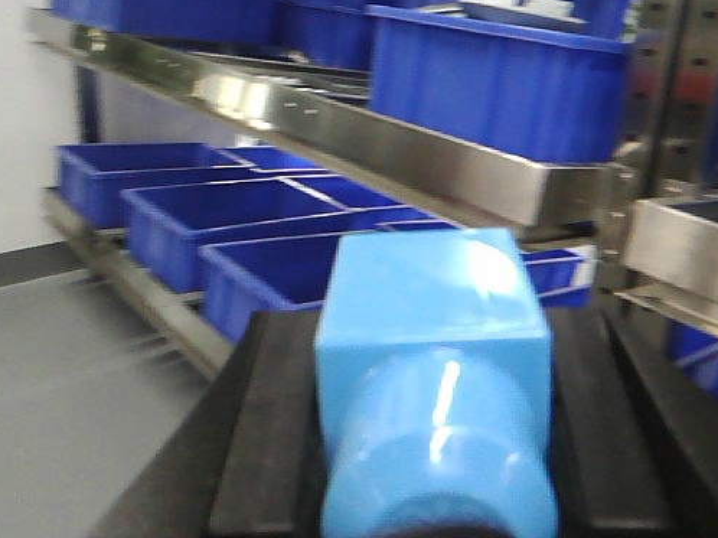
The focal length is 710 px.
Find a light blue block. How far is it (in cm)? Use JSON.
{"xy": [433, 351], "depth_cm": 9.2}
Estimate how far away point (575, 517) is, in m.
0.078
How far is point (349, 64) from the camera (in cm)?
175.1
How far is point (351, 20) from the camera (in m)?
1.776
